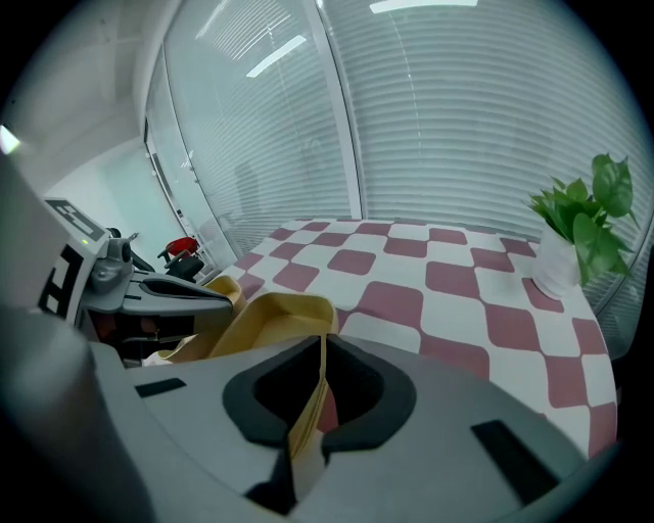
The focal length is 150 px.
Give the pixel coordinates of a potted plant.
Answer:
[584, 219]

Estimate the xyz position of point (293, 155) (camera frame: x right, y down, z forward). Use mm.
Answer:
(-108, -339, 445)

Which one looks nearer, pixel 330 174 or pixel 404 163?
pixel 404 163

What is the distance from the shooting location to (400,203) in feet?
1.258

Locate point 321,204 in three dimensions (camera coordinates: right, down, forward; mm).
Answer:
(-19, -187, 512)

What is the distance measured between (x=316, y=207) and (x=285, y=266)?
0.290m

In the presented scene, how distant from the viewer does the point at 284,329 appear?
0.169 meters

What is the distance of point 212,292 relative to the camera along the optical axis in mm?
142

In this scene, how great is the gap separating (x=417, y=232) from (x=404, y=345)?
0.866 feet

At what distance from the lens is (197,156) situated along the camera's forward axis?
2.239 ft

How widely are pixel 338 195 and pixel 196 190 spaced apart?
1156 millimetres

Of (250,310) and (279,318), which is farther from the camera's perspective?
(279,318)

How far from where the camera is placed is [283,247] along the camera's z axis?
1.290 feet

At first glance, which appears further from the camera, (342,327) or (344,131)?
(344,131)

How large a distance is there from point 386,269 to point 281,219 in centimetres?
54.0

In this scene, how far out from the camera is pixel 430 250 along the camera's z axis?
0.262 metres

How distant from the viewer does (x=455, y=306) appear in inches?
6.40

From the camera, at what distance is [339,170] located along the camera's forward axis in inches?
16.01
